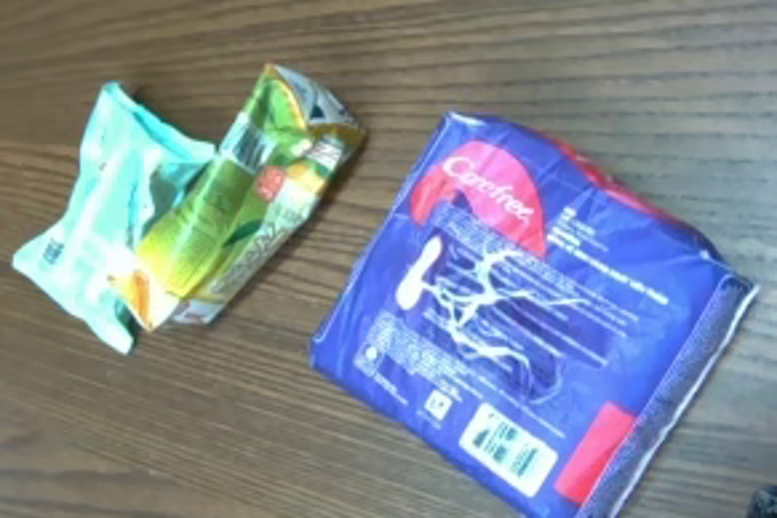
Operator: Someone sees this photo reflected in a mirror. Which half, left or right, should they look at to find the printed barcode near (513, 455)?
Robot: left
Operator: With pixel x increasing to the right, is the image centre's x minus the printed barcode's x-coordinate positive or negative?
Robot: negative
